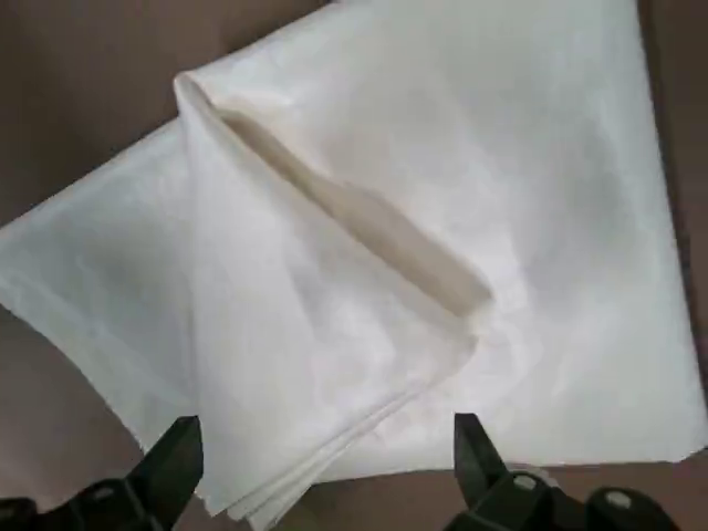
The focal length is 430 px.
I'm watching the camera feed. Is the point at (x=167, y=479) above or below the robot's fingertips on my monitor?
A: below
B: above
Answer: A
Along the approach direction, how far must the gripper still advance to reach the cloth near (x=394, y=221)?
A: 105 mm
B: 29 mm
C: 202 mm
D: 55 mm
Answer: D
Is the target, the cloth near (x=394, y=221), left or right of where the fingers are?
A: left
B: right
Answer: B
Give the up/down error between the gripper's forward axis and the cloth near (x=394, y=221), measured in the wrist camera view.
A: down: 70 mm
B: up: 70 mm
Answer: B
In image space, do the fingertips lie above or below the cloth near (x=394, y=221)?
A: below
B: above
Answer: A
